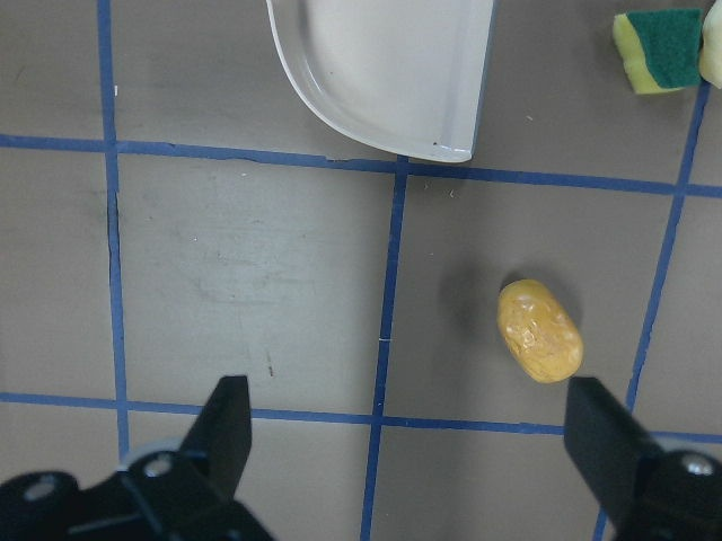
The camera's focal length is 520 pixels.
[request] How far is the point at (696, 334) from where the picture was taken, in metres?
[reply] 0.477 m
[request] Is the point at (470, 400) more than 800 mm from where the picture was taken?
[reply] no
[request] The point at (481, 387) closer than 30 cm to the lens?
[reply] no
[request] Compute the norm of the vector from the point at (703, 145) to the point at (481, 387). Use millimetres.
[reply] 285 mm
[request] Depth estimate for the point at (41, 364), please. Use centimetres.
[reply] 46.0 cm
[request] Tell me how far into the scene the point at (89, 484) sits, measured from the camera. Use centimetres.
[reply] 48.7 cm
